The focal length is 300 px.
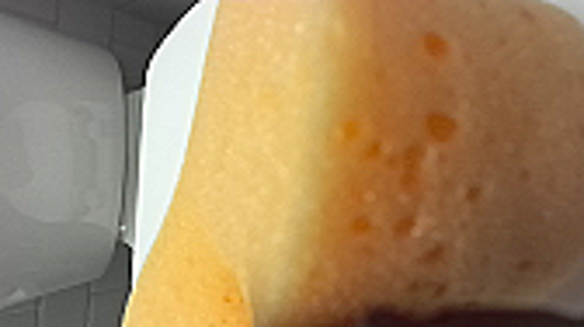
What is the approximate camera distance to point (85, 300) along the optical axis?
60.0cm

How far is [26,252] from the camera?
36.2 cm

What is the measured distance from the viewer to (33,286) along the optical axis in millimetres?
386

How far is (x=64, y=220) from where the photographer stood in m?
0.381

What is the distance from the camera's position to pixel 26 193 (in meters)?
0.351

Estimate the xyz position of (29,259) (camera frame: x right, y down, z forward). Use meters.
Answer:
(-0.311, 0.113, 0.368)

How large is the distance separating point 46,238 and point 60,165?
0.092 metres

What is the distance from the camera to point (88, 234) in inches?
15.84

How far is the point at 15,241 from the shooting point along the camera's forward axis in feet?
1.155

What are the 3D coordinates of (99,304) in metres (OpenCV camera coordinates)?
(-0.380, 0.284, 0.620)

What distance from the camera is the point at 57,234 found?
0.379 metres

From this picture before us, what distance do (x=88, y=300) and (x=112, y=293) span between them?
0.146 ft

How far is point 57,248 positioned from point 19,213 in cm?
6.3

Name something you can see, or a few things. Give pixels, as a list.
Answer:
- sponge (384,165)
- white lid (175,123)

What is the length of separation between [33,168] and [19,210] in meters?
0.050
